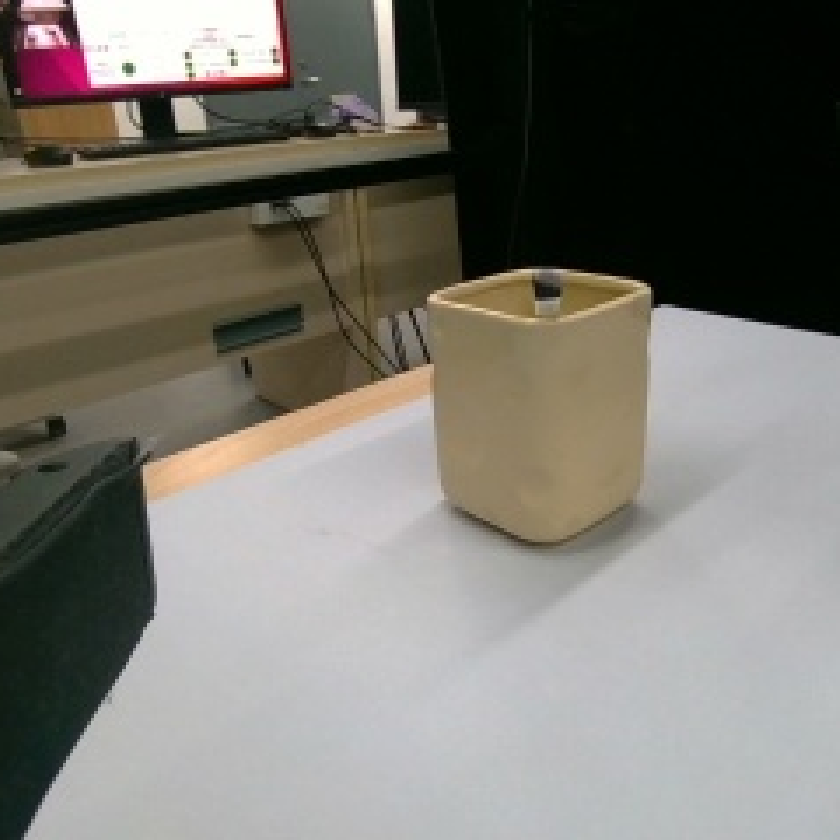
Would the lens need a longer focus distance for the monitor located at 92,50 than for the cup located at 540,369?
yes
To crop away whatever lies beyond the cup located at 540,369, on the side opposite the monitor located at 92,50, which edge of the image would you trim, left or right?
right
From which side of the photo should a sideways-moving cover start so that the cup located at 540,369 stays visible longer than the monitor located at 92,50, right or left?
left
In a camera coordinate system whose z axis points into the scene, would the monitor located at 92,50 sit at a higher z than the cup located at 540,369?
yes
